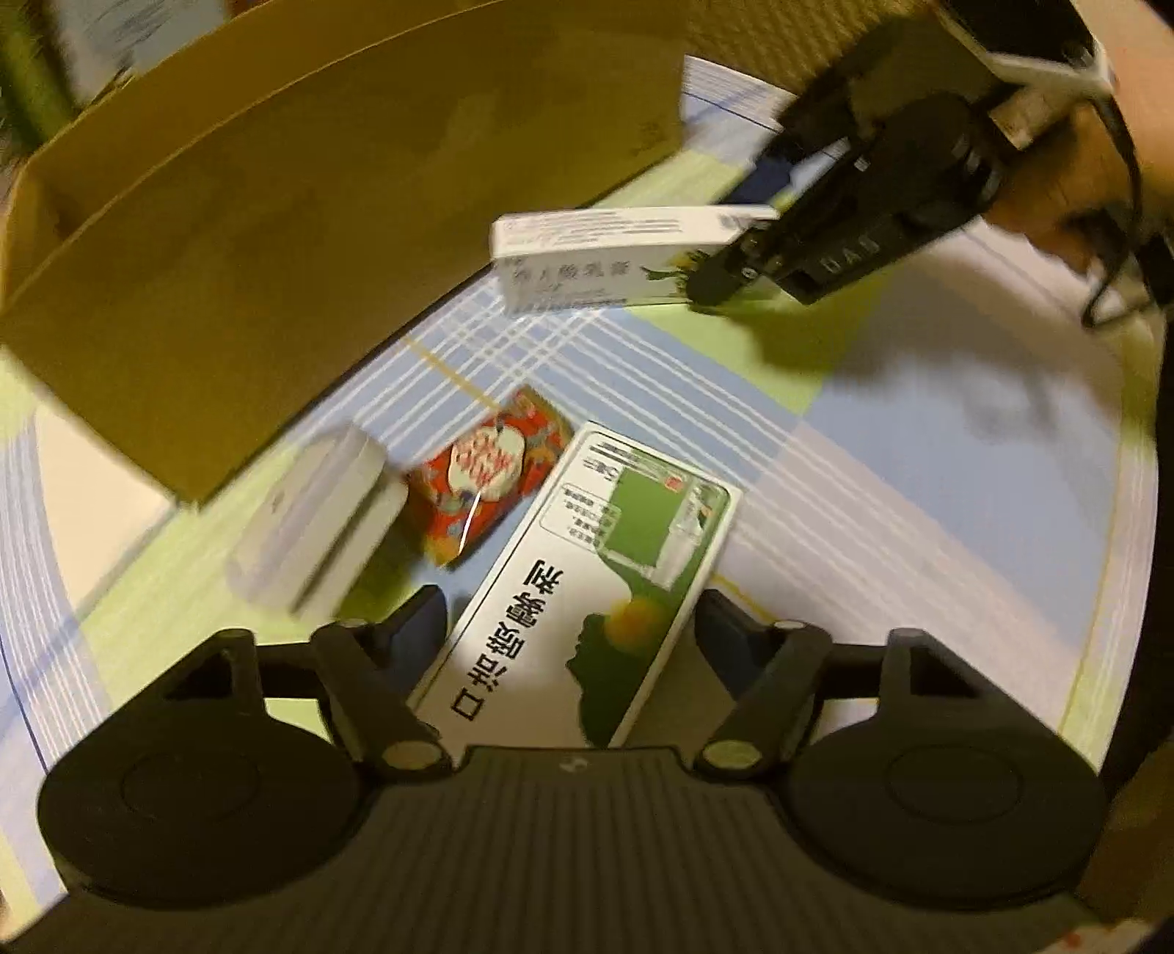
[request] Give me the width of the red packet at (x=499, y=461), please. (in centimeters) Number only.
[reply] 2.9
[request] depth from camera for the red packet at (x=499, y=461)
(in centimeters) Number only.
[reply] 17.5
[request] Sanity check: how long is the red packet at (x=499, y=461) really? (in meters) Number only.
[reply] 0.059
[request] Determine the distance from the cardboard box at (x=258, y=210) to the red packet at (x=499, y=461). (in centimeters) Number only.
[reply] 11.7
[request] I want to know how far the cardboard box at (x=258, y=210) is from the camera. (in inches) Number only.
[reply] 5.5
